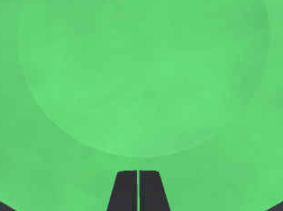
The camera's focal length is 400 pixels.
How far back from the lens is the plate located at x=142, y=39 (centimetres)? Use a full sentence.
Relative to the camera, the plate located at x=142, y=39 sits at a depth of 19.6 centimetres.
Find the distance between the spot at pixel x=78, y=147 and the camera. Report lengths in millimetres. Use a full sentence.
Relative to the camera, the spot at pixel x=78, y=147 sits at a depth of 223 millimetres.
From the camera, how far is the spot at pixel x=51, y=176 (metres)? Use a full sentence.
The distance between the lens and the spot at pixel x=51, y=176 is 0.222 metres.
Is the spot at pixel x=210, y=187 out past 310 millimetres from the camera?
No.
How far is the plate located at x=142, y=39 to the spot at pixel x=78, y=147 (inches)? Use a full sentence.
In the real scene, the plate located at x=142, y=39 and the spot at pixel x=78, y=147 are separated by 2.8 inches, point to point.
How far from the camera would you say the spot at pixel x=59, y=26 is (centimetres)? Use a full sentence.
Relative to the camera, the spot at pixel x=59, y=26 sits at a depth of 19.2 centimetres.
